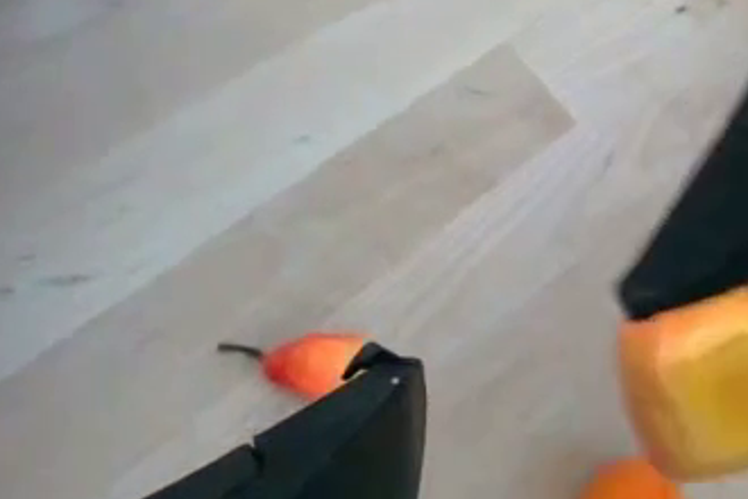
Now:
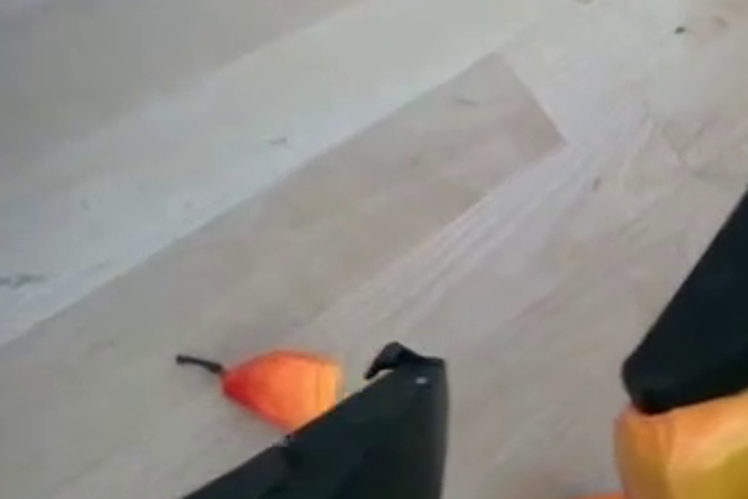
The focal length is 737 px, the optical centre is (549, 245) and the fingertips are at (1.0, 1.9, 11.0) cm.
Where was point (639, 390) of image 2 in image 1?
[631, 304]
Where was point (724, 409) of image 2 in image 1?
[706, 310]
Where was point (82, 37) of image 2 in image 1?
[114, 53]
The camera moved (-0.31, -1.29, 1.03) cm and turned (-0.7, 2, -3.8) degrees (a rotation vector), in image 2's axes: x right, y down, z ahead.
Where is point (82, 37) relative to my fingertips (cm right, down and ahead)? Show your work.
In image 1: (114, 53)
Lens distortion: small
With the camera's turn undone = (114, 53) rotated by (0.7, -2, 3.8) degrees = (91, 9)
Parallax in y = 9 - 37 = -28 px
Pixels from centre = 9 - 245 = -236 px
Depth = (focal length × move down - pixels from centre × move ahead) / parallax = (737 × (-1.29) - (-236) × 1.03) / (-28) = (-950.73 - (-243.08)) / (-28) = -707.65 / (-28) = 25.3 cm
Right of the camera ≈ -16.3 cm
Down from the camera ≈ -7.2 cm
Offset = (right, down, depth) - fingertips = (-16.3, -7.2, 25.3) - (1.0, 1.9, 11.0) = (-17.3, -9.1, 14.3) cm
Is that point where the fingertips would close? no
